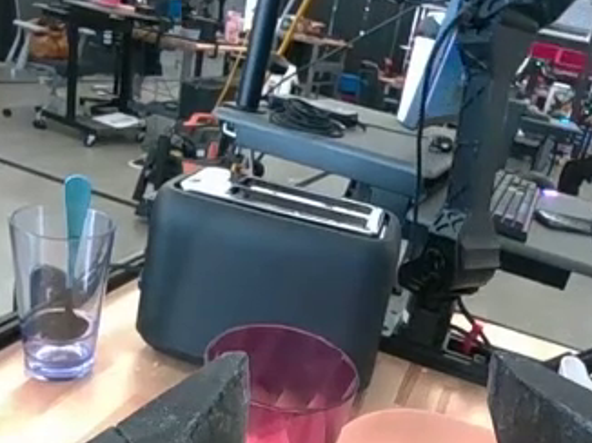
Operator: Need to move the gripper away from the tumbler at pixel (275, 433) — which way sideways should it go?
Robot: right
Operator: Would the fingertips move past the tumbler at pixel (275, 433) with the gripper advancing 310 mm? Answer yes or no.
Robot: yes
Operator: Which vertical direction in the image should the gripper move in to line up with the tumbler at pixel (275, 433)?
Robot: down
